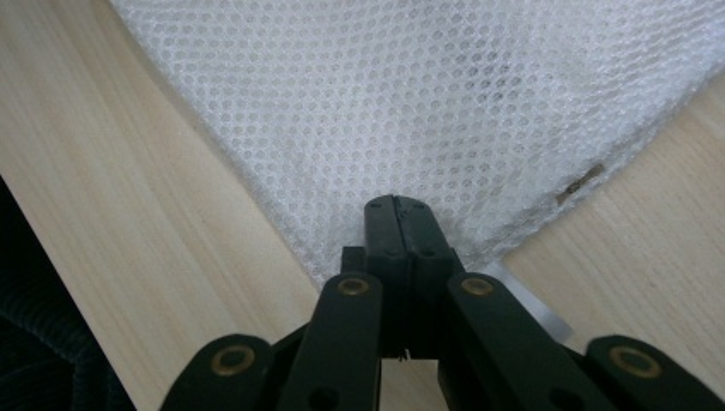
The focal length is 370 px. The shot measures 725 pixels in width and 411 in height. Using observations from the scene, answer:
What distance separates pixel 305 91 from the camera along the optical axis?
111mm

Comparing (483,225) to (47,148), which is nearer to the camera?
(483,225)

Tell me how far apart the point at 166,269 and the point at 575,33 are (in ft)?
0.463

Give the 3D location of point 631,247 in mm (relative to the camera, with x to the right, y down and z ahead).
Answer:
(77, 12, 105)

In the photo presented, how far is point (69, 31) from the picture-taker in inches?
5.42

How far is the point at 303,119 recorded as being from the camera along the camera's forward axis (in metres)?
0.105

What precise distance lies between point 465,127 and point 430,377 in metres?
0.073

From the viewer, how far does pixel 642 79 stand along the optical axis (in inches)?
3.68

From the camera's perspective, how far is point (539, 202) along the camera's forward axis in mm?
97

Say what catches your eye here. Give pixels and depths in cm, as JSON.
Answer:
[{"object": "flat sheet", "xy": [428, 95], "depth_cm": 11.3}]

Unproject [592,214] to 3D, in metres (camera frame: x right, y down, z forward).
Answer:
(0.067, 0.003, 0.108)

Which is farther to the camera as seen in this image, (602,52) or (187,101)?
(187,101)

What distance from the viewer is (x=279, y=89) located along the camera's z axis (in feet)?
0.359

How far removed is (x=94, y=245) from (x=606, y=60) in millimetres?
168

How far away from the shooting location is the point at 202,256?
0.123m

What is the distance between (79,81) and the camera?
0.135 meters

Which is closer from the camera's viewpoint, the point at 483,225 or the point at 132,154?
the point at 483,225

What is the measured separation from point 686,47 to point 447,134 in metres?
0.062
